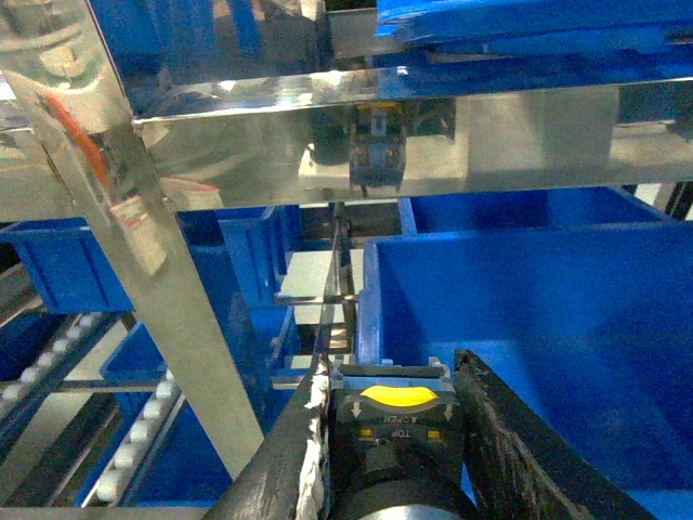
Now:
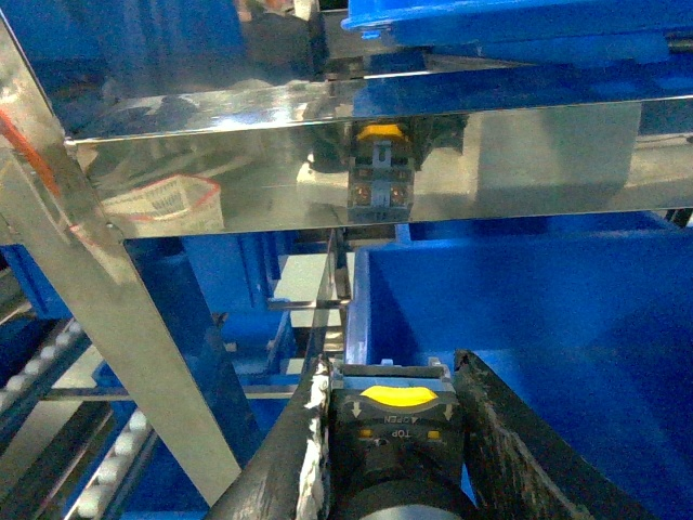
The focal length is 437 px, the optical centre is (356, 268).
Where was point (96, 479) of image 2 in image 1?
[113, 464]
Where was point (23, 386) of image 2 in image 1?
[37, 377]
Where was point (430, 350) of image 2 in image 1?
[436, 341]
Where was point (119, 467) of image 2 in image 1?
[135, 453]
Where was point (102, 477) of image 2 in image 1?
[118, 462]
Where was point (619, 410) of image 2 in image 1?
[621, 397]
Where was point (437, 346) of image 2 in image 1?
[443, 337]
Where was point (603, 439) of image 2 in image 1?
[605, 424]
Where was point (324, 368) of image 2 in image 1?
on the gripper
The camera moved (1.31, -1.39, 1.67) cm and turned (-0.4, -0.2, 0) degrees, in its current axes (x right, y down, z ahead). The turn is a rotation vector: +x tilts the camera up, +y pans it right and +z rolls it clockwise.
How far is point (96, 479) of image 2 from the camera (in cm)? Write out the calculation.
In image 1: (113, 464)
Lens distortion: small
Corrected for the turn = (113, 464) rotated by (0.4, 0.2, 0) degrees = (116, 460)
Parallax in x = 116 - 96 = 20 px
Pixels from centre = 116 - 356 = -240 px
Depth = (focal length * move right - pixels from centre * move ahead) / parallax = (437 * 1.31 - (-240) * 1.67) / 20 = (572.47 - (-400.8)) / 20 = 973.27 / 20 = 48.7 cm
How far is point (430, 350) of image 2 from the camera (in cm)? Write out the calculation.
In image 1: (436, 341)
Lens distortion: small
Corrected for the turn = (436, 341) rotated by (0.4, 0.2, 0) degrees = (437, 338)
Parallax in y = 338 - 350 = -12 px
Pixels from centre = 338 - 268 = 70 px
Depth = (focal length * move down - pixels from centre * move ahead) / parallax = (437 * (-1.39) - 70 * 1.67) / (-12) = (-607.43 - 116.9) / (-12) = -724.33 / (-12) = 60.4 cm
